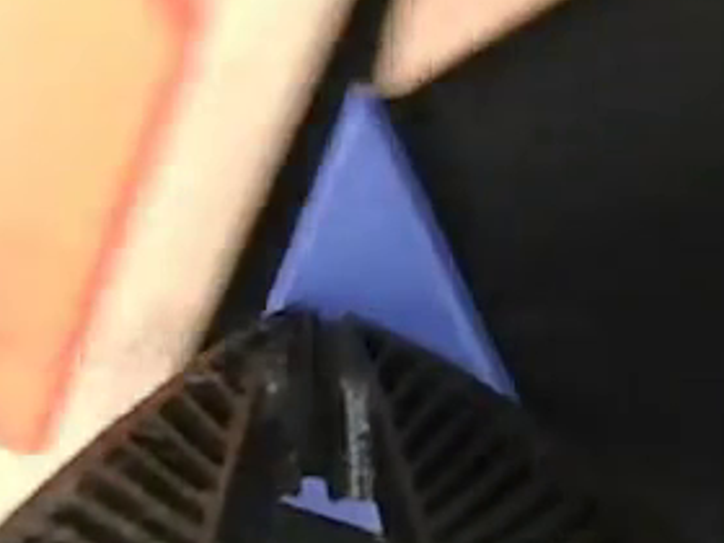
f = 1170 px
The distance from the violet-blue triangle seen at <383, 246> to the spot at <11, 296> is 3.9 cm.
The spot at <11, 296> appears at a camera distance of 12.3 cm.
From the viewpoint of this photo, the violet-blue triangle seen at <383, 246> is 11.9 cm away.
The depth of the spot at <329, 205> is 11.8 cm.
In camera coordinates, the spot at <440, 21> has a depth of 10.4 cm.
